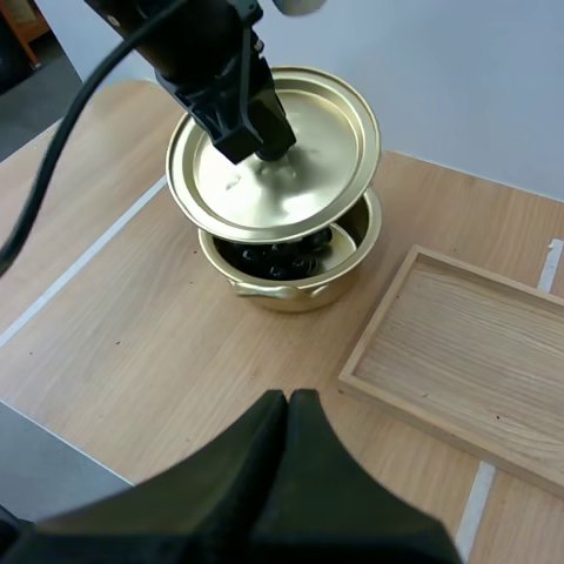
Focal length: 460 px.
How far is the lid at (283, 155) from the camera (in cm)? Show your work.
Actual span ≈ 16.8 cm
Opposite edges: (184, 210), (369, 108)
Apparent span = √((369 - 184)² + (210 - 108)²) = 211 px
Distance = focal length · actual span / apparent span = 460 · 16.8 / 211 = 36.6 cm
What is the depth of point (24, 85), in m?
1.948
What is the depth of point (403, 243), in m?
0.483
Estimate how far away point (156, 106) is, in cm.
65.0
